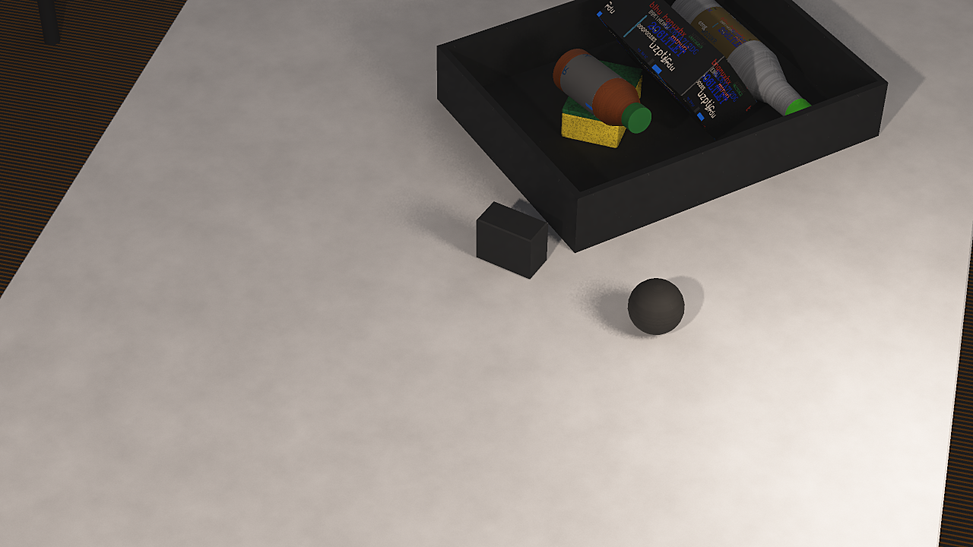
[request] Which is nearer to us in this shot, the ball near <656, 306> or the surface at <901, 65>?
[reply] the ball near <656, 306>
[request] What distance separates the block near <511, 240> from the camera, in feet?
[reply] 6.7 ft
[request] Find the distance between the block near <511, 240> and the surface at <575, 267>. Use feet.
[reply] 0.3 ft
[request] What is the depth value of the bottle near <743, 54>, in feet?
[reply] 7.3 ft
[request] What's the spatial distance between the bottle near <743, 54> and the surface at <847, 123>, in feet?
[reply] 0.5 ft
[request] how about the surface at <847, 123>, is it farther than 9 ft from the camera
[reply] no
